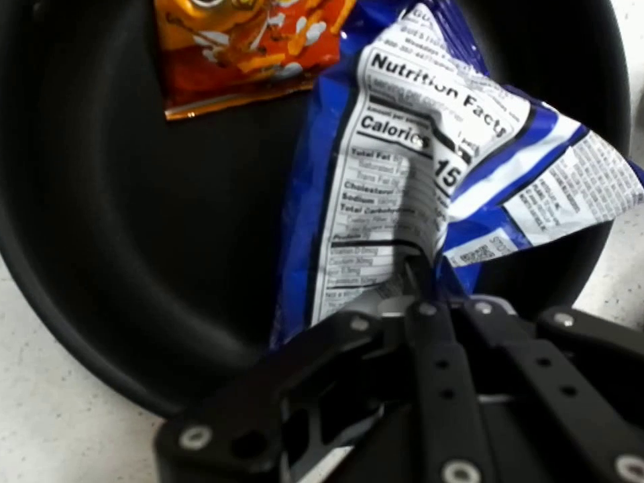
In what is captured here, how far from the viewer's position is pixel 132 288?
0.877 feet

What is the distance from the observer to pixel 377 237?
15.7 cm

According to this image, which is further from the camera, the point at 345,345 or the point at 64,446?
the point at 64,446

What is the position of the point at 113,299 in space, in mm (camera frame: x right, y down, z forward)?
(-108, 30, 257)

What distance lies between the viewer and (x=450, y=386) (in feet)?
0.29

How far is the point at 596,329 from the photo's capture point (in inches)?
4.41

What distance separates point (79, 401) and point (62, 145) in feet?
0.51

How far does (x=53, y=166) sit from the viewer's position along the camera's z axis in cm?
23.5

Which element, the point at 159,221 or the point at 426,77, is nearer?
the point at 426,77

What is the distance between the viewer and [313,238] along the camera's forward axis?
0.523 ft

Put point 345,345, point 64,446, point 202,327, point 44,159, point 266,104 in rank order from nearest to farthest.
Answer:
point 345,345
point 44,159
point 266,104
point 202,327
point 64,446

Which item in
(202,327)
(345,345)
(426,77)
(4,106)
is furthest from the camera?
(202,327)

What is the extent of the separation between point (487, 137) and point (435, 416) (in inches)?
3.69

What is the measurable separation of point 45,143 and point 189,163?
0.213 ft

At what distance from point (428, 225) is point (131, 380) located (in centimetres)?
16.3

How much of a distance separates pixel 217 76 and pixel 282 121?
44 mm

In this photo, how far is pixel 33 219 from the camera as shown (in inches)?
8.65

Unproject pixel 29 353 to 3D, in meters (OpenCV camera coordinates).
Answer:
(-0.167, 0.064, 0.287)

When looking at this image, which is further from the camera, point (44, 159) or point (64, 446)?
point (64, 446)

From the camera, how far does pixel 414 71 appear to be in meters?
0.14

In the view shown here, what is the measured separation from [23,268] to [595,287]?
0.31 metres

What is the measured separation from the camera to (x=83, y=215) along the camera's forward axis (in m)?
0.25

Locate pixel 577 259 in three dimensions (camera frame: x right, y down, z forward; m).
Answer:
(0.124, 0.009, 0.232)
